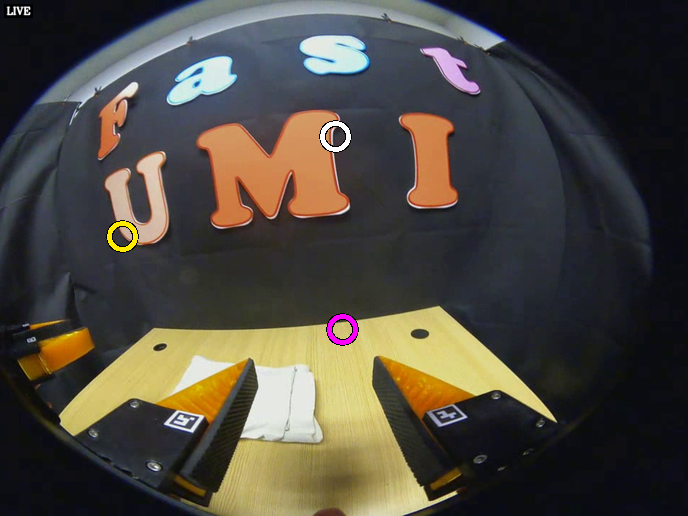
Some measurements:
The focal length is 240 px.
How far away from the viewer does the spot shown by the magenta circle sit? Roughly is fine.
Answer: 0.66 m
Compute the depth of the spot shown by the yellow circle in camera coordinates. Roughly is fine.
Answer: 0.45 m
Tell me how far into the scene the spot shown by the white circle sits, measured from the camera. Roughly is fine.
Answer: 0.47 m
